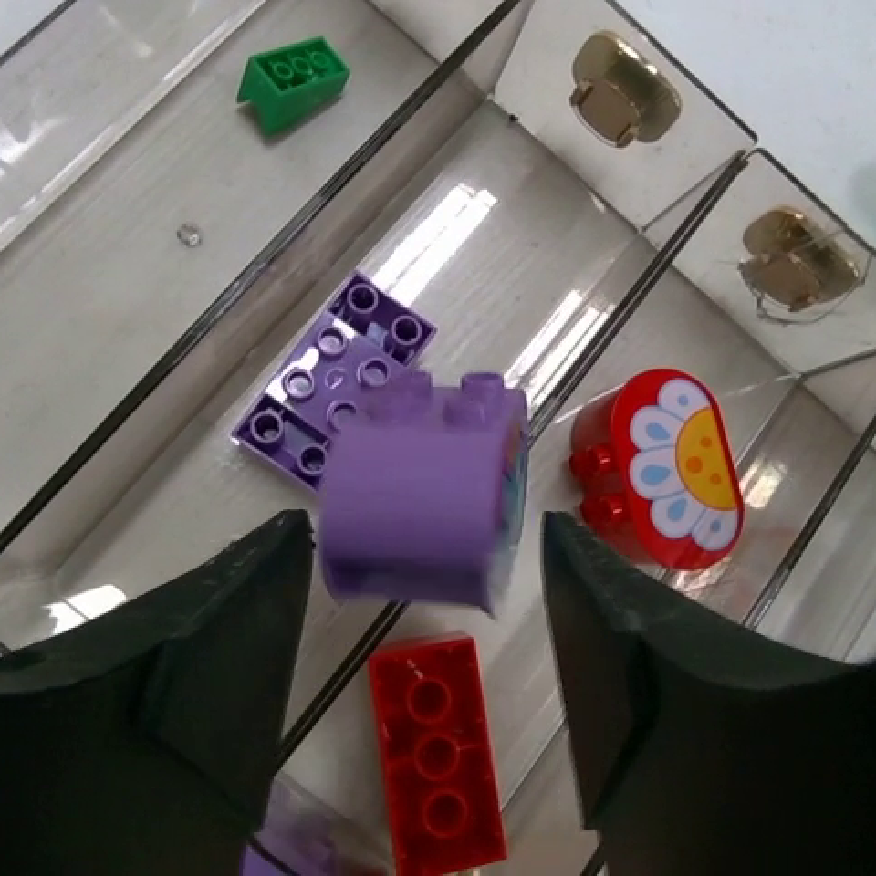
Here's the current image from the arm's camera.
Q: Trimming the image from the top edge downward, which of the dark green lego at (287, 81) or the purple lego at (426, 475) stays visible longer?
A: the purple lego
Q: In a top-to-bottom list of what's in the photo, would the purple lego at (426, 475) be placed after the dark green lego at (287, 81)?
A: yes
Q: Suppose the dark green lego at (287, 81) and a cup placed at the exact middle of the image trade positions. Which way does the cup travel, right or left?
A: left
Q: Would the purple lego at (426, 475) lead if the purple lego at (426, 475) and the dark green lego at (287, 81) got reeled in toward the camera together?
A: yes
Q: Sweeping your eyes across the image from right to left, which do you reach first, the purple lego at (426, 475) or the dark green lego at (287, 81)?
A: the purple lego
